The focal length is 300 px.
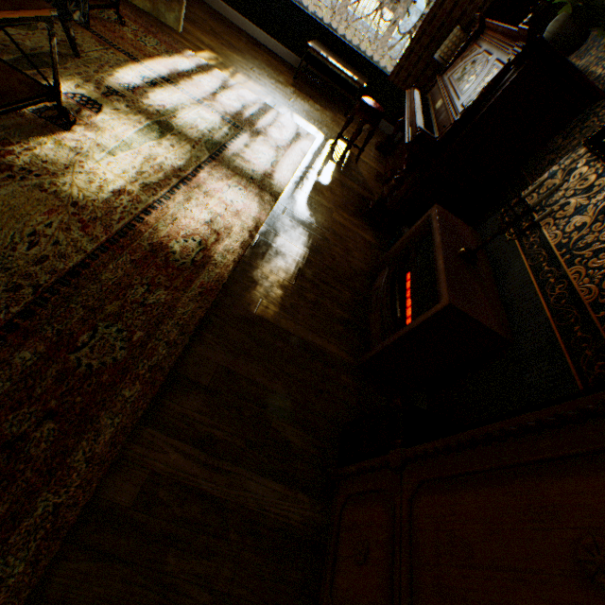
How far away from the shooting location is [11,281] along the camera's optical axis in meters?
1.53

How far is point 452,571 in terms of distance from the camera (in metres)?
0.93

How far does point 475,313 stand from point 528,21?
13.8 feet

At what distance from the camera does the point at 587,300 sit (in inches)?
61.9

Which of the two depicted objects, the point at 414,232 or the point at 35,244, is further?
the point at 414,232

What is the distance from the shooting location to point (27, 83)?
2006mm

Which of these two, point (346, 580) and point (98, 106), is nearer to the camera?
point (346, 580)

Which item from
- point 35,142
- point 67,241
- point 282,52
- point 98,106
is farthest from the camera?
point 282,52

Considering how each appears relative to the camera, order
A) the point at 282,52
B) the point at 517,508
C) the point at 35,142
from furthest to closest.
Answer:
1. the point at 282,52
2. the point at 35,142
3. the point at 517,508

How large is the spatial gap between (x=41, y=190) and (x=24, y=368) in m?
1.18

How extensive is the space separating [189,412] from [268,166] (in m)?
2.66

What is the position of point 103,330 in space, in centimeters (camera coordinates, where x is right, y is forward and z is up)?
(-106, 161, -15)

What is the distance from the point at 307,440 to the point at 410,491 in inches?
28.9

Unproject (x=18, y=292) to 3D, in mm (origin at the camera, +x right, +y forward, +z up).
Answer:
(-1425, 1518, 50)

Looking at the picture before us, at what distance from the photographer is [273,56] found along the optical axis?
5.57 m

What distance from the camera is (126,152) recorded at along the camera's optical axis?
241 cm

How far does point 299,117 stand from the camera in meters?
4.53

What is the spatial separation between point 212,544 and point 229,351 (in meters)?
0.96

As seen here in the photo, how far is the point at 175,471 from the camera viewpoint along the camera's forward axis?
1439 millimetres

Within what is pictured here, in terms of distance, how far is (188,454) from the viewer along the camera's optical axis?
59.1 inches

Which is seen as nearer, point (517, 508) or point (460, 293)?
point (517, 508)

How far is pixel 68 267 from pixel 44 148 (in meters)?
1.02

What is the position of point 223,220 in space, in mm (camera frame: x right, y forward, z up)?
(-651, 2494, 674)
